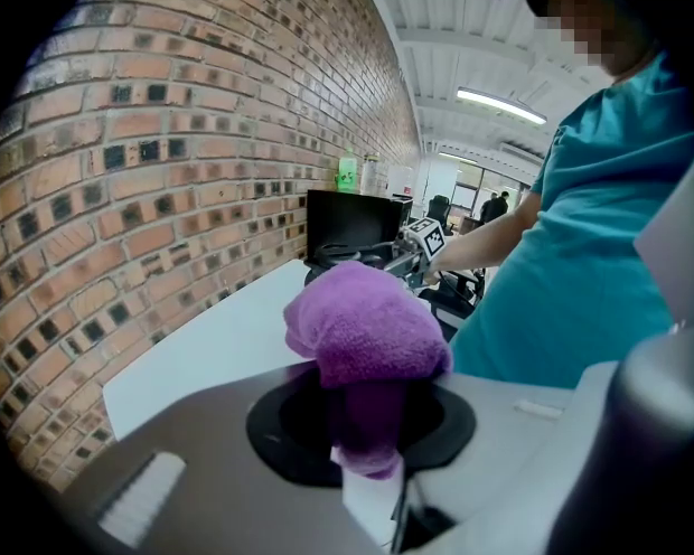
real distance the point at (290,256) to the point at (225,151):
46cm
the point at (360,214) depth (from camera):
59cm
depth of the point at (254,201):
46cm
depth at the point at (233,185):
38cm
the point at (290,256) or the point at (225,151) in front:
the point at (225,151)
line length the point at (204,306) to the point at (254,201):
35cm
